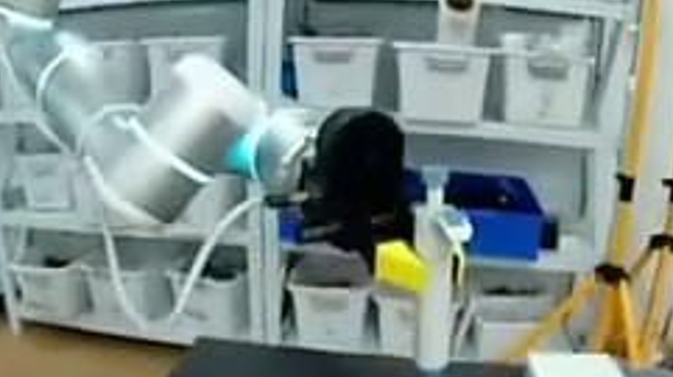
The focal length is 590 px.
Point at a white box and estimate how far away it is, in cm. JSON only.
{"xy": [439, 74], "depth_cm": 165.9}
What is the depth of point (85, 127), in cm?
55.0
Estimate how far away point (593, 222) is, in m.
2.101
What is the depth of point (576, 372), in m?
0.617
